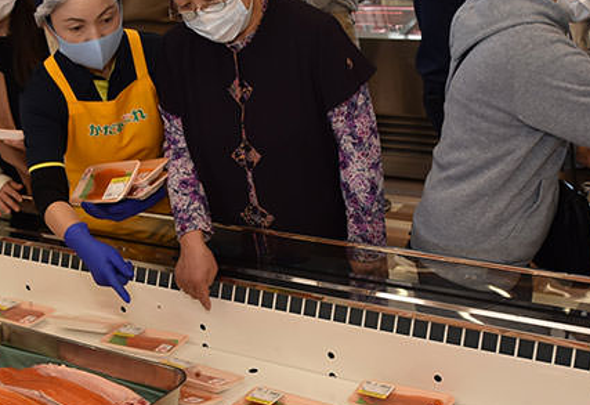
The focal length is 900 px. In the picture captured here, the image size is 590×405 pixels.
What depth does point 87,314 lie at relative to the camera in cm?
217

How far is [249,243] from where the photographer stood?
2.01 metres

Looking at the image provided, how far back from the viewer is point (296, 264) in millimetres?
1891

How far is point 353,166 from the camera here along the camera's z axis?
6.87 feet

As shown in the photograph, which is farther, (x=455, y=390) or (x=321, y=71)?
(x=321, y=71)

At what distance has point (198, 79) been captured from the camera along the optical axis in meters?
2.13

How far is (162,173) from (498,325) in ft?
3.04

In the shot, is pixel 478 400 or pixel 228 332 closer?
pixel 478 400

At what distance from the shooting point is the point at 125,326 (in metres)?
2.09

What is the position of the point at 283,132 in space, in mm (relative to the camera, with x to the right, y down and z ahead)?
(-26, -164, 2115)

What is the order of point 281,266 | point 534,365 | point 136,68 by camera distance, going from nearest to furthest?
1. point 534,365
2. point 281,266
3. point 136,68

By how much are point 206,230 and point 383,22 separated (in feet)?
13.1

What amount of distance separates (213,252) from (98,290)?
14.2 inches

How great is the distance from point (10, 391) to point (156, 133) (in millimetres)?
803

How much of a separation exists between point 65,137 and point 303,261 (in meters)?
0.77

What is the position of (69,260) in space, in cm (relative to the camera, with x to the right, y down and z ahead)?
(-56, 14, 220)

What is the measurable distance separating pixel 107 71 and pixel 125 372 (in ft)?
2.62

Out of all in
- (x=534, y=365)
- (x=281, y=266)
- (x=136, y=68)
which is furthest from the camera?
(x=136, y=68)

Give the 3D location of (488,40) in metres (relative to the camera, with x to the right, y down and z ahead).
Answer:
(0.40, -0.33, 1.91)

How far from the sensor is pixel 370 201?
2117 millimetres

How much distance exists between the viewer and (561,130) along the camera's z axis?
187 centimetres

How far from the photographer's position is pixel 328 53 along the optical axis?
2.04 m
